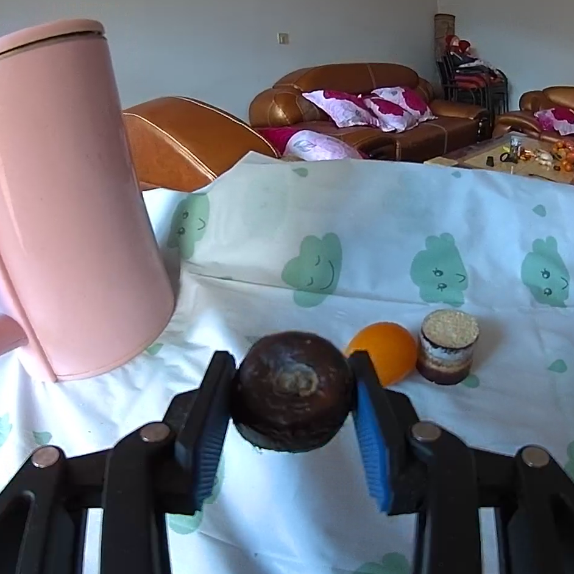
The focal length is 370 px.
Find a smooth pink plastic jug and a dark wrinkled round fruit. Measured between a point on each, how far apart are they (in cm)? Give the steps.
Smooth pink plastic jug: pixel (24, 116), depth: about 14.3 cm
Dark wrinkled round fruit: pixel (295, 382), depth: about 10.1 cm
Gap across the image: about 17.5 cm
Depth gap = 14.3 - 10.1 = 4.2 cm
Distance = sqrt(gap across the image^2 + depth gap^2) = sqrt(17.5^2 + 4.2^2) = 18.0 cm
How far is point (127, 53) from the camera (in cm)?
176.8
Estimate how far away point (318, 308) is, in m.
0.254
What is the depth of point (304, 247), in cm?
28.8
